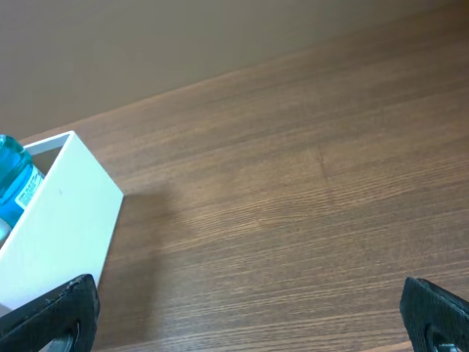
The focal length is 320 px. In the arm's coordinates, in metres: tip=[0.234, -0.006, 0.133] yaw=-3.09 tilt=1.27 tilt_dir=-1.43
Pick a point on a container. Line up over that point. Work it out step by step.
Container: at (46, 235)
Where the gripper would land: below the image
Error right in the image ≈ -0.200 m
Error up in the image ≈ 0.108 m
Image right, in the arm's axes = (cos(yaw), sin(yaw)) = (cos(-3.09), sin(-3.09)) = (-0.999, -0.052)
Image up, in the arm's axes = (-sin(yaw), cos(yaw)) = (0.052, -0.999)
Move = error right × image right + error up × image up = -0.200 × (-0.999, -0.052) + 0.108 × (0.052, -0.999) = (0.205, -0.097) m
Goal = tip + move = (0.234, -0.006) + (0.205, -0.097) = (0.439, -0.103) m
Length of the move = √(0.205² + (-0.097)²) = 0.227 m
Lined up before the move (within 0.02 m)? 0.227 ≥ 0.02, so no
